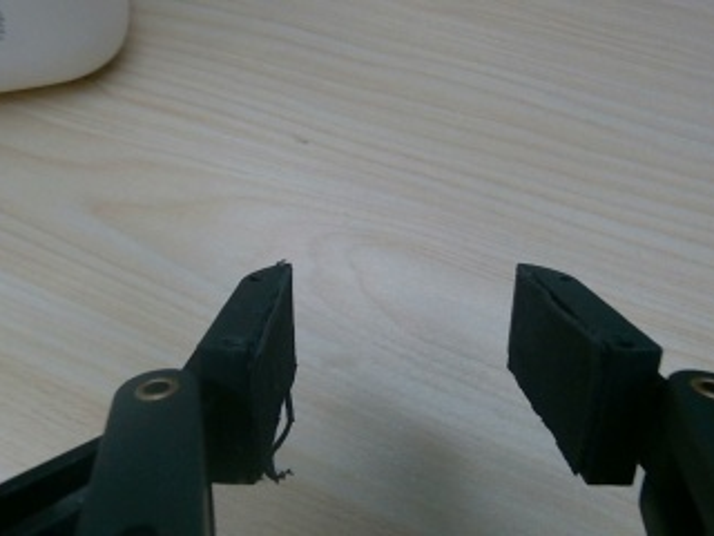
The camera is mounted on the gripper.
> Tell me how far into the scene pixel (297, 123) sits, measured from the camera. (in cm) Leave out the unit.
18.9
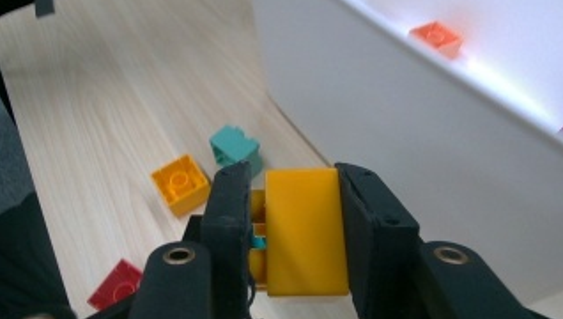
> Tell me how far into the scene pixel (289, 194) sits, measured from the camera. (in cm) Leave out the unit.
9.8
